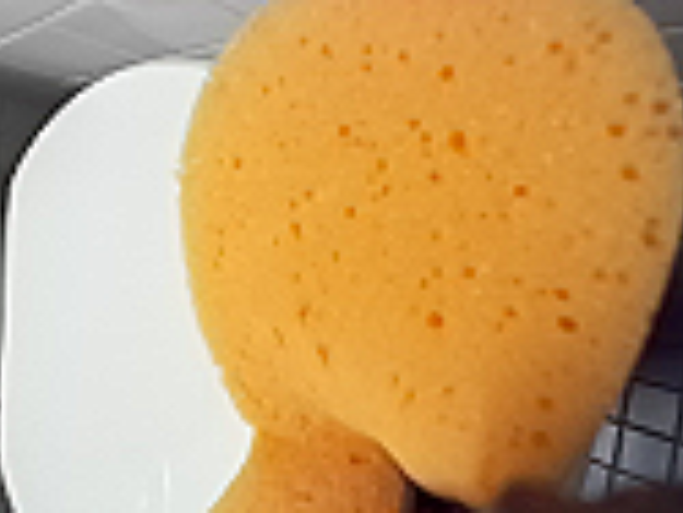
The distance from the camera to point (8, 450) is 43 centimeters.
Point (13, 79) appears at a camera distance of 58 centimeters.
Looking at point (13, 390) and point (24, 100), the one further back is point (24, 100).
The distance from the camera to point (19, 35) comes out to 40 centimeters.
In camera coordinates, point (35, 221) has a depth of 42 centimeters.
The estimated distance from point (35, 221) to point (8, 450) is 20 centimeters.
The range from the camera to point (13, 401) is 43 centimeters.
